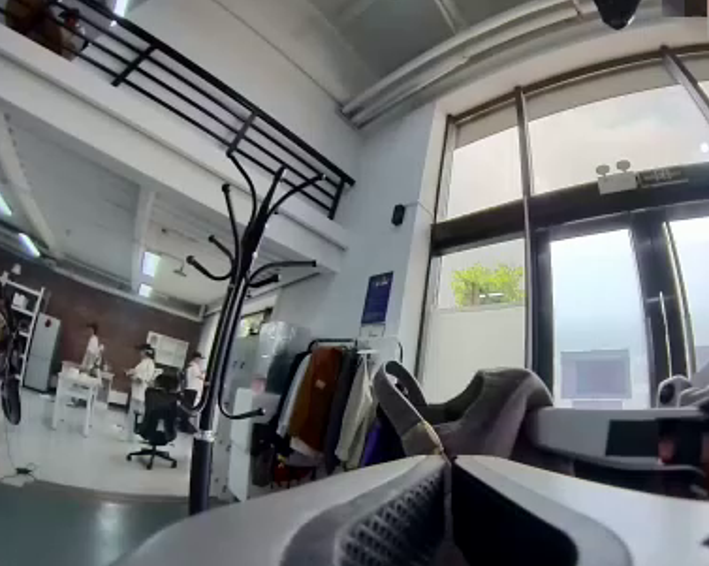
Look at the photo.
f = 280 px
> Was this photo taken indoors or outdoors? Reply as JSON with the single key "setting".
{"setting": "indoors"}
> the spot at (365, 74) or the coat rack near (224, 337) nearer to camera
the coat rack near (224, 337)
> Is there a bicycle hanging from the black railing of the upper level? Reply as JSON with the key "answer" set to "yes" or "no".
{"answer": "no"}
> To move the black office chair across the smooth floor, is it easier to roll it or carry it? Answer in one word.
Roll
